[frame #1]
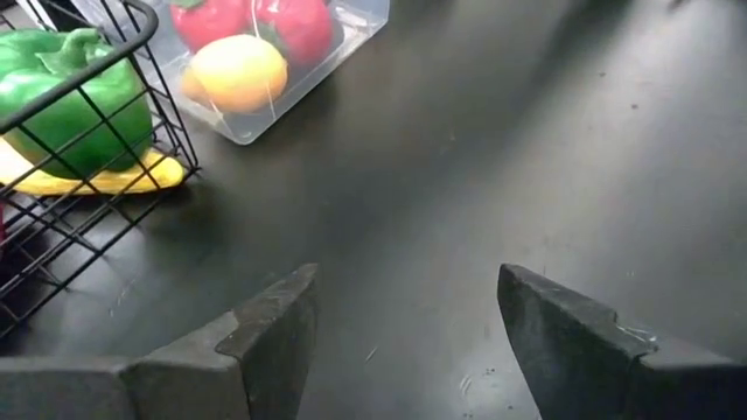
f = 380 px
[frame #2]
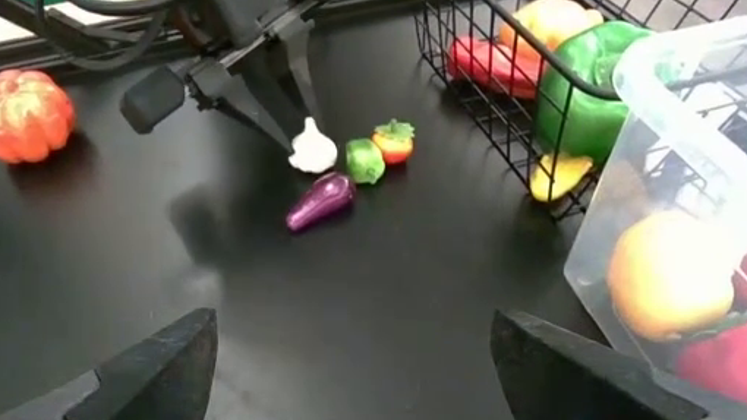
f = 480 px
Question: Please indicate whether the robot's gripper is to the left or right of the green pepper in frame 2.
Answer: left

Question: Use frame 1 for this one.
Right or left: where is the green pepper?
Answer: left

